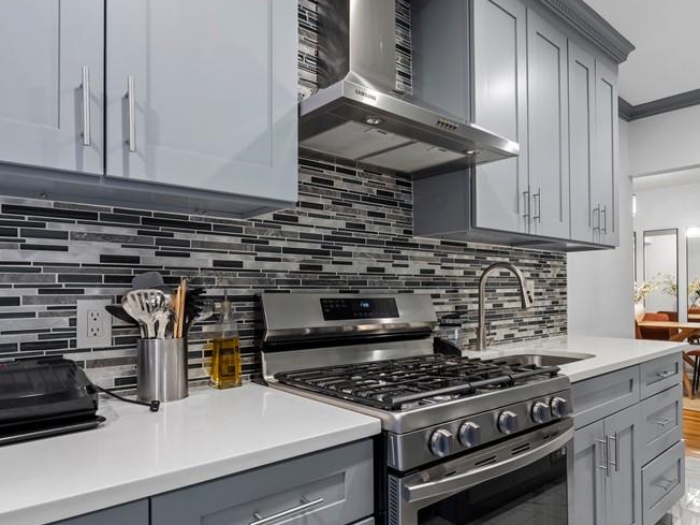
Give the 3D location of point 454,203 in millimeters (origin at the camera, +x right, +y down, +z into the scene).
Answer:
(423, -233, 2008)

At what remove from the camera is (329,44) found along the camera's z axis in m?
1.82

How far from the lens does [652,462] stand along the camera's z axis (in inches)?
85.2

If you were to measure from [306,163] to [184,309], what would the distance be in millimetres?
747

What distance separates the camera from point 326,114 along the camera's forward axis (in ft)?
4.86

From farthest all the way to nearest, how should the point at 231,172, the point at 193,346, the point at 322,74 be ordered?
the point at 322,74
the point at 193,346
the point at 231,172

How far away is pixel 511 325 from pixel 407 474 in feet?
5.59

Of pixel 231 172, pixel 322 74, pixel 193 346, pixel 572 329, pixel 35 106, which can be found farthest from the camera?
pixel 572 329

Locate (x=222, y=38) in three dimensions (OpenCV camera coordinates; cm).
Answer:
(-31, -55, 129)

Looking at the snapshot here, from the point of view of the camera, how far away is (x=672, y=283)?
253 inches

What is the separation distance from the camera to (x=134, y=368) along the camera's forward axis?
4.62 feet

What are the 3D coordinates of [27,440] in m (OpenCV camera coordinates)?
(-0.63, 0.35, 1.00)

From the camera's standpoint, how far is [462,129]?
5.32 feet

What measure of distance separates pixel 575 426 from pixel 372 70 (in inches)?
56.3

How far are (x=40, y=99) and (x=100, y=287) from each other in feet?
1.67

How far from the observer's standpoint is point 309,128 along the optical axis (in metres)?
1.59

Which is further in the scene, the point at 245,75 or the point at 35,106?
the point at 245,75

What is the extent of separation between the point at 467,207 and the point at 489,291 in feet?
2.32

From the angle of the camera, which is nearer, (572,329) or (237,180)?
(237,180)

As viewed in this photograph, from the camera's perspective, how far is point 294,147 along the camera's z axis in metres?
1.40

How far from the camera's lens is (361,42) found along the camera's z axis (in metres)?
1.78

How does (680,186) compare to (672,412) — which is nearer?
(672,412)

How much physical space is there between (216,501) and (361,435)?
0.33 metres
